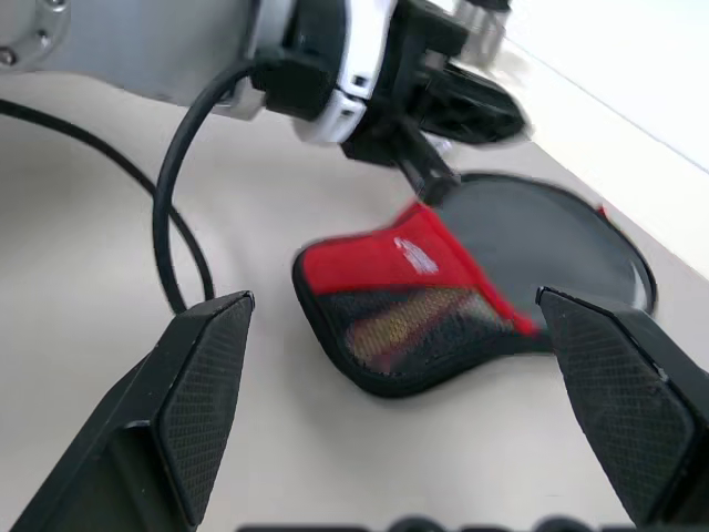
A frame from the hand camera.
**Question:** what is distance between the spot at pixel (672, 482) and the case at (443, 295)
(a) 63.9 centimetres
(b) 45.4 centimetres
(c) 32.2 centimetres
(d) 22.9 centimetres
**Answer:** d

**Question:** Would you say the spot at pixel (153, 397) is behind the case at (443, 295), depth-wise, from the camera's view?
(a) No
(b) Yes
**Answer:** a

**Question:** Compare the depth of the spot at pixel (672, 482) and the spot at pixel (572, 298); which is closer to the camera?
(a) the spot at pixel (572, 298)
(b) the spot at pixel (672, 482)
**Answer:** b

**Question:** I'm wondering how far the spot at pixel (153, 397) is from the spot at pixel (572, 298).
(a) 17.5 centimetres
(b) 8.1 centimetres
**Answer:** b

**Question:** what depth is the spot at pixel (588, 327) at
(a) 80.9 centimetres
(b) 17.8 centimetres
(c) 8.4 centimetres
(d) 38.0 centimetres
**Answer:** c

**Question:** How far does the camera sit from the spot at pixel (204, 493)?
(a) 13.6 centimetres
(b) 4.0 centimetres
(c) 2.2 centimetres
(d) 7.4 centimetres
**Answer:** d

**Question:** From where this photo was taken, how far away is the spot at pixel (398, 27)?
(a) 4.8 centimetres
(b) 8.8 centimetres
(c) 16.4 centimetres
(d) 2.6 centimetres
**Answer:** c

